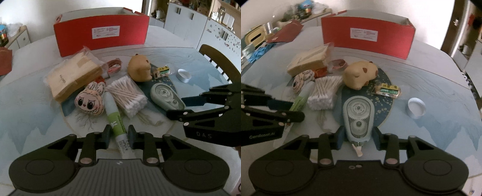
which is nearer, the pale blue correction-tape dispenser at 358,114 or the surface at 321,189
A. the surface at 321,189
B. the pale blue correction-tape dispenser at 358,114
A
how far behind the surface at 411,124, depth-wise, is the surface at 345,91?
A. 4cm
B. 15cm
C. 8cm
D. 2cm
A
How much is the distance from the surface at 431,22 to the pale blue correction-tape dispenser at 358,114?
A. 50cm
B. 80cm
C. 128cm
D. 205cm
C
depth of the surface at 364,155
A. 15cm
B. 10cm
C. 23cm
A
please estimate depth for the surface at 415,63
A. 132cm
B. 30cm
C. 276cm
D. 63cm
B
